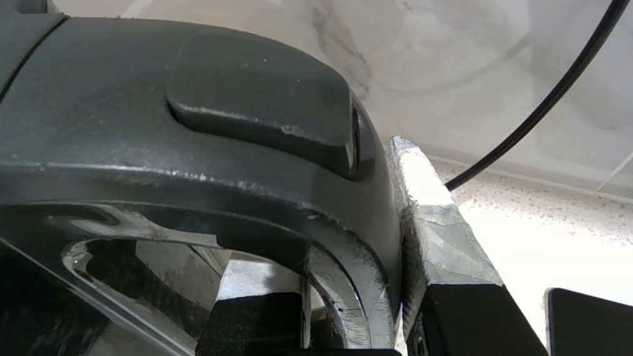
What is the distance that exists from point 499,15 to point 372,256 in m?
0.21

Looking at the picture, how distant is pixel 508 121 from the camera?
294 mm

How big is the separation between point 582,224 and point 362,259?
1.107 ft

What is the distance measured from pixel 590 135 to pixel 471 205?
107 mm

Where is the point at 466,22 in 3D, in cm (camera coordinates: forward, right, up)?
(24.5, 9.0, 9.4)

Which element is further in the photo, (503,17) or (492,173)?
(492,173)

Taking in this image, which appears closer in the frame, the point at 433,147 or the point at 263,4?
the point at 263,4

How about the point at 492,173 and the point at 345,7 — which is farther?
the point at 492,173

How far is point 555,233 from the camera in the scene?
0.35m

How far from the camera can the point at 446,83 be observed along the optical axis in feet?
0.92

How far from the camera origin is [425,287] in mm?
83

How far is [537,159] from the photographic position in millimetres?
315

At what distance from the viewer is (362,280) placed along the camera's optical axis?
8.6 cm

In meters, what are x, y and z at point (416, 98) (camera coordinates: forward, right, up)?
(0.299, 0.073, 0.058)

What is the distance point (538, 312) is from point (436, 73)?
0.650 ft

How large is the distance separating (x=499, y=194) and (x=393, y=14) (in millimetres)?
185

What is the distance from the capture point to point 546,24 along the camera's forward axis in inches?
9.20

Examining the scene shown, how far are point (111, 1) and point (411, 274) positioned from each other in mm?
310

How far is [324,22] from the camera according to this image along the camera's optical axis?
0.27 meters

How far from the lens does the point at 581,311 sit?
310 mm

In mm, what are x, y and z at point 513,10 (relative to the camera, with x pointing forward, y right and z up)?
(232, 112, 96)
